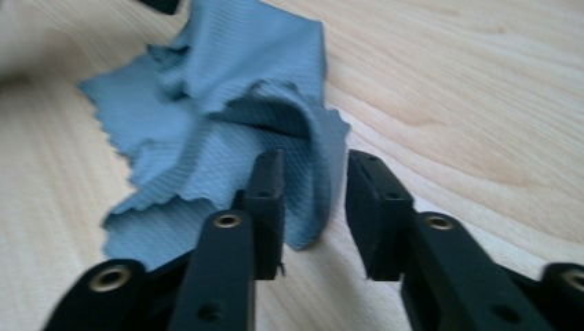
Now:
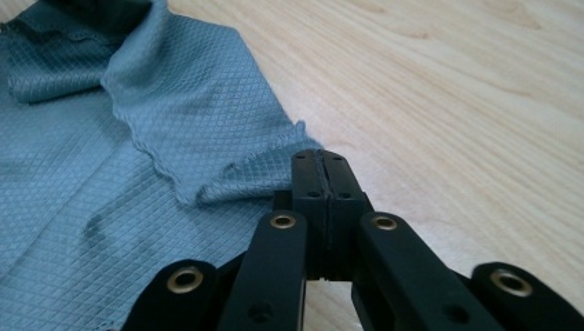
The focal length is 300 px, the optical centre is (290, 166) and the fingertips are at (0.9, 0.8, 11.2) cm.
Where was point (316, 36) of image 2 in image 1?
[397, 38]
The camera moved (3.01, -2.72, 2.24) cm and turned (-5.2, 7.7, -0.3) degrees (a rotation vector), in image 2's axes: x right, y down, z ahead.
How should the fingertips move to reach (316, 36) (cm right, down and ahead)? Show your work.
In image 1: (397, 38)
Lens distortion: small
Corrected for the turn = (397, 38) rotated by (5.2, -7.7, 0.3) degrees = (358, 11)
Shift in x = 358 − 316 = 42 px
Pixels from centre = 358 − 290 = 68 px
Depth = (focal length × move right − pixels from centre × move ahead) ÷ shift = (300 × 3.01 − 68 × 2.24) ÷ 42 = (903 − 152.32) ÷ 42 = 750.68 ÷ 42 = 17.9 cm
Right of the camera = (x − centre x) × depth ÷ focal length = (316 − 290) × 17.9 ÷ 300 = 1.6 cm
Down from the camera = (y − centre y) × depth ÷ focal length = (36 − 166) × 17.9 ÷ 300 = -7.8 cm
From the fingertips = (right, down, depth) − fingertips = (1.6, -7.8, 17.9) − (0.9, 0.8, 11.2) = (0.7, -8.6, 6.7) cm
If I closed now, would that point be between the fingertips? no
